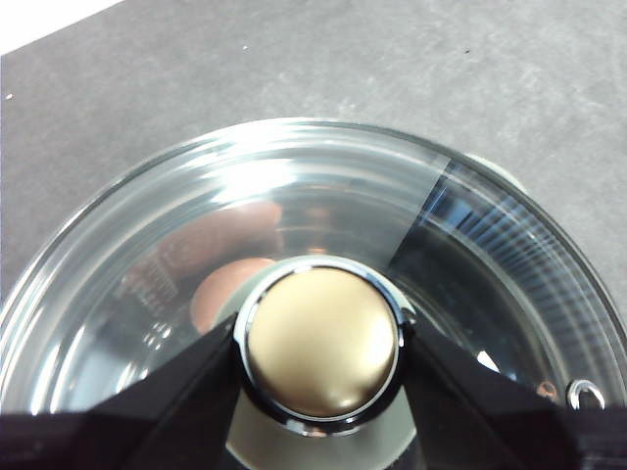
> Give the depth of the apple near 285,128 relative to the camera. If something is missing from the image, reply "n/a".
n/a
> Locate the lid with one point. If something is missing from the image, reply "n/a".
295,206
